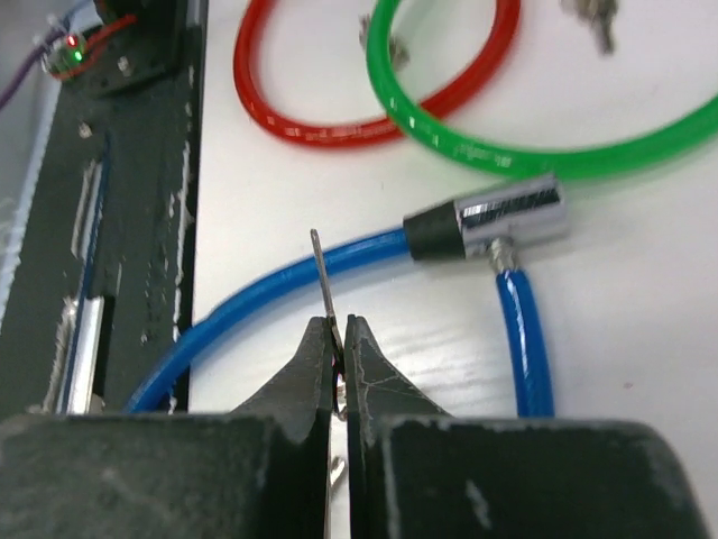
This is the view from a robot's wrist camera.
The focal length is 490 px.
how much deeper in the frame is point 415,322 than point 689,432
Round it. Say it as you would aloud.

Four centimetres

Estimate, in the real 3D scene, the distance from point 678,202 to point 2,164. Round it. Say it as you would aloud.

Forty-one centimetres

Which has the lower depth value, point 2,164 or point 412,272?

Point 412,272

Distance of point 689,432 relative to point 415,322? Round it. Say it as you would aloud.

Ten centimetres

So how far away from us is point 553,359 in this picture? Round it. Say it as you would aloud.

Eighteen centimetres

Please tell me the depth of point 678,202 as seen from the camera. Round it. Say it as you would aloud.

Nineteen centimetres

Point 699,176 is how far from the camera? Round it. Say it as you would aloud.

Nineteen centimetres

